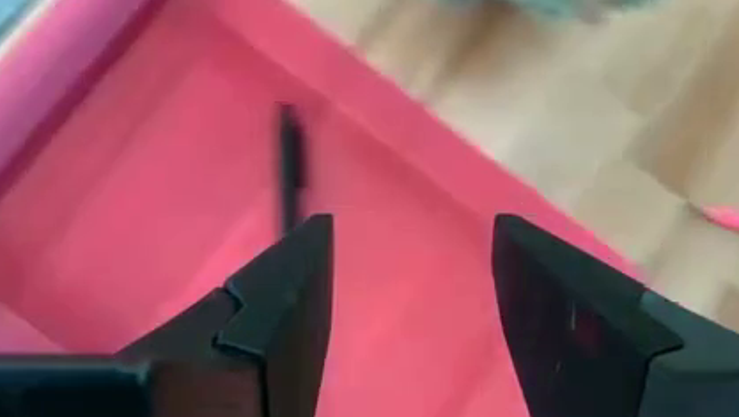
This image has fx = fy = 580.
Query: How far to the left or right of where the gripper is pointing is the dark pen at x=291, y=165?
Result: 4.9 centimeters to the left
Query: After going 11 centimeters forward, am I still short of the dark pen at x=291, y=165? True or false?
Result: True
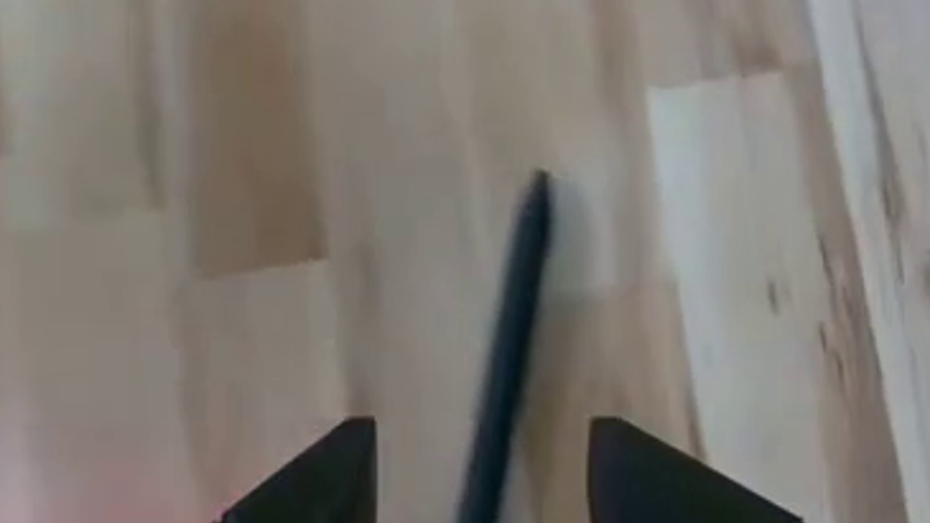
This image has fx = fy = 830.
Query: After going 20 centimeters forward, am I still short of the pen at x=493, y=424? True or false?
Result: False
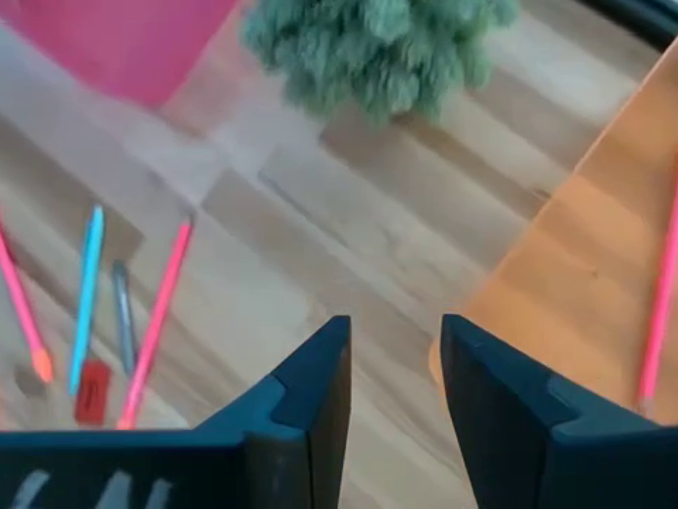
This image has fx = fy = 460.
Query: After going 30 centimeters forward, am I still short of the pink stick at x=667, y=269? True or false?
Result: False
